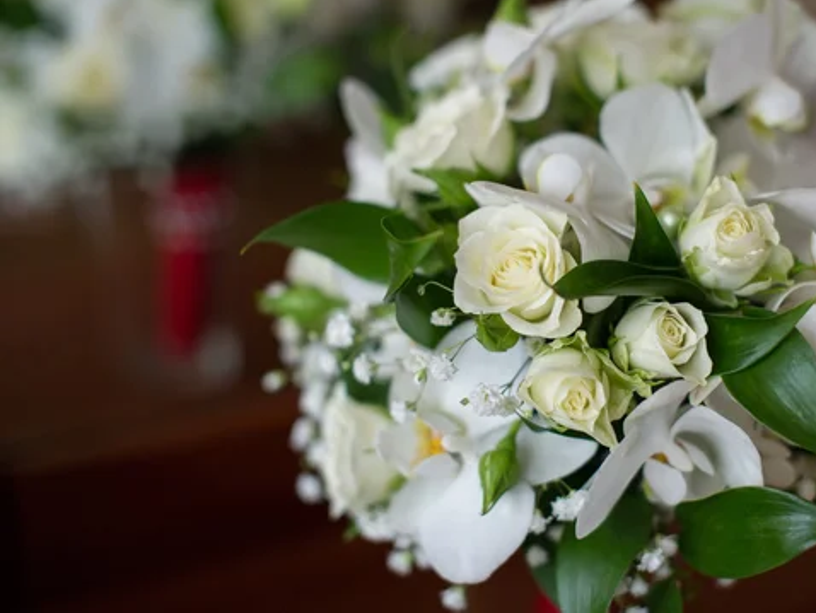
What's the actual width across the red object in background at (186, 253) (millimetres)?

Close to 33mm.

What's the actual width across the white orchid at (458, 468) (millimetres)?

Close to 81mm.

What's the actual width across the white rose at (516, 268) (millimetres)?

Close to 42mm.

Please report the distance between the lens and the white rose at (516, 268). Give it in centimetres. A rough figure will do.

Maybe 52cm.

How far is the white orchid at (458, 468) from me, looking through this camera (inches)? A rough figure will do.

22in or so.

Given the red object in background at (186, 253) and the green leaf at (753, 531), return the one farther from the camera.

The red object in background is farther.

